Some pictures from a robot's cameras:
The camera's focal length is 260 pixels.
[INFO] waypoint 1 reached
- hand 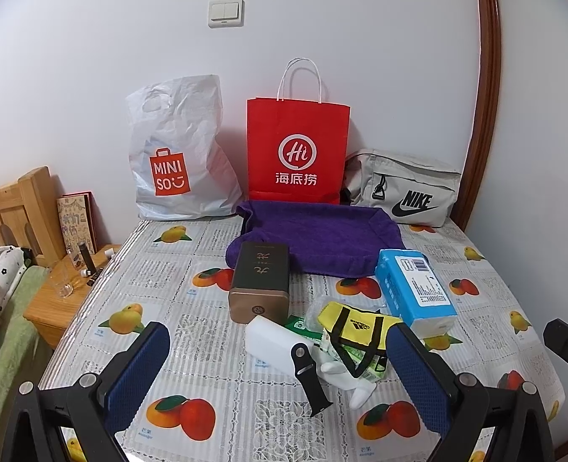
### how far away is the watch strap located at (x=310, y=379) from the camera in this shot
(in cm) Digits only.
24.9

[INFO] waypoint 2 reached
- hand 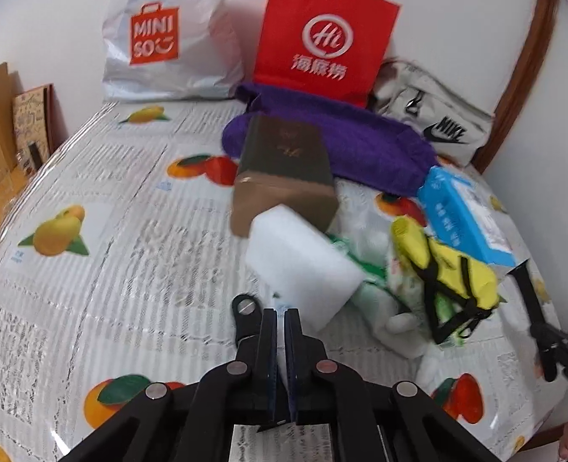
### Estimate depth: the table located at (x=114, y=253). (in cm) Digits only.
17.7

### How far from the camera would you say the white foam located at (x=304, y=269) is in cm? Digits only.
15.8

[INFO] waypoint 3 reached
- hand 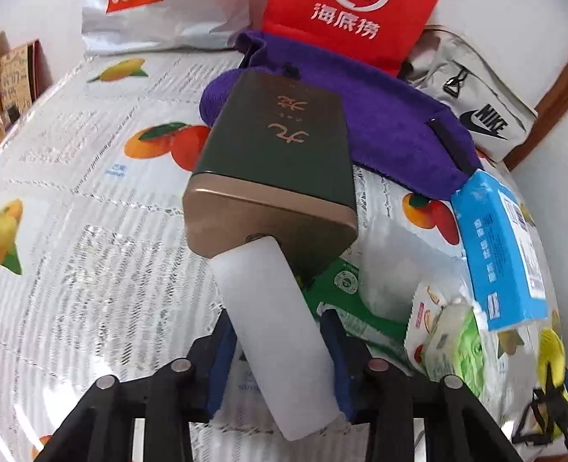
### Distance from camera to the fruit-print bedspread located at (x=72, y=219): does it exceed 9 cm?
yes

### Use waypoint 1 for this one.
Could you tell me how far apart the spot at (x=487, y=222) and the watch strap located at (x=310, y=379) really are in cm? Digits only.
79.8

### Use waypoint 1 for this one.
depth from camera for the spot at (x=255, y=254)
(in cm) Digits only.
39.3

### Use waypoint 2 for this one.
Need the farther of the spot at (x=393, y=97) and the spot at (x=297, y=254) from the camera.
spot at (x=393, y=97)

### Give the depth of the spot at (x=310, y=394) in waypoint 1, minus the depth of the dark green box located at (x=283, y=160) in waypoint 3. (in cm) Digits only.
12.9

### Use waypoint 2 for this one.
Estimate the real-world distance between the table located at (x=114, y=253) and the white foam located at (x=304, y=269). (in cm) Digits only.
15.2

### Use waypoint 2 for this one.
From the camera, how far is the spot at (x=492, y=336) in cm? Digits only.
20.7

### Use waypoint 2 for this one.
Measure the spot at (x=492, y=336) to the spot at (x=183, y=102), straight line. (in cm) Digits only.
55.9

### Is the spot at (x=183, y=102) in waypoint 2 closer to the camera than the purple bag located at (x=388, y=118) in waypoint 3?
no

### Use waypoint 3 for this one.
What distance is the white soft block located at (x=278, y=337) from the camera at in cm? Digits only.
9.3

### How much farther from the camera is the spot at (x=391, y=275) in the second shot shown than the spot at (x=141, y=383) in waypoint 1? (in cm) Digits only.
11.5

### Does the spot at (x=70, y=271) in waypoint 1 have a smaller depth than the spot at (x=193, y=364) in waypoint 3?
no

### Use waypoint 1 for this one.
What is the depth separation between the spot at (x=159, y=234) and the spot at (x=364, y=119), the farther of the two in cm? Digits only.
12.2

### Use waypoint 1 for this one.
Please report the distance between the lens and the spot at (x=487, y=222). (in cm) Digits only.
66.7

